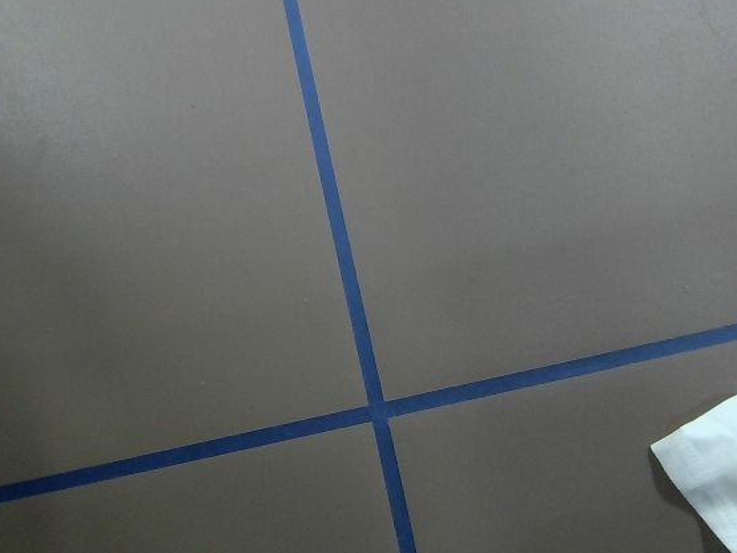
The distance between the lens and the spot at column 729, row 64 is 41.6 cm.
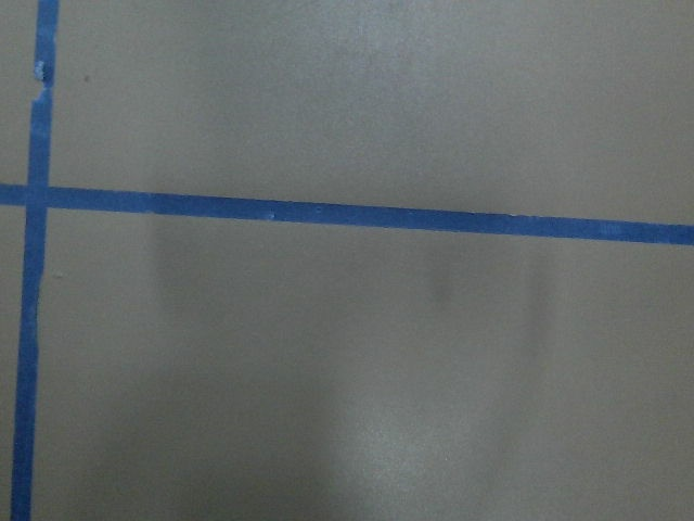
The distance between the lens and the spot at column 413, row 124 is 24.6 cm.
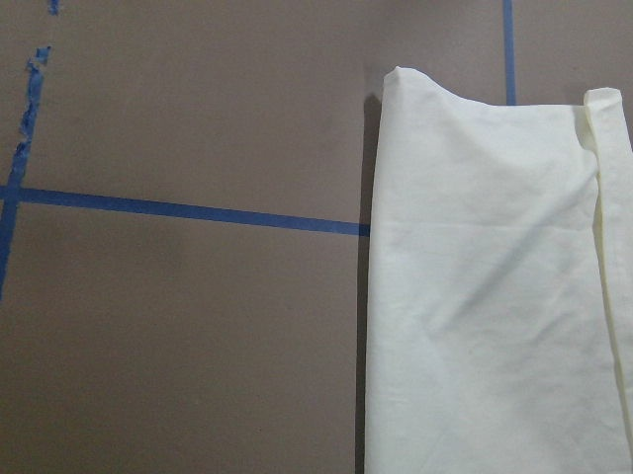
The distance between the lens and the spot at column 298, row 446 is 33.1 cm.
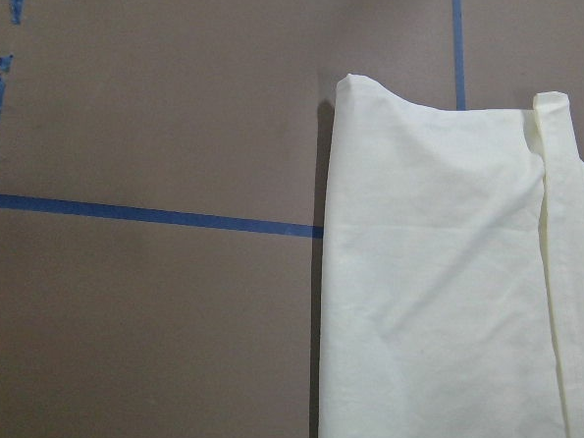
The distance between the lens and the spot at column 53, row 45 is 36.2 cm.
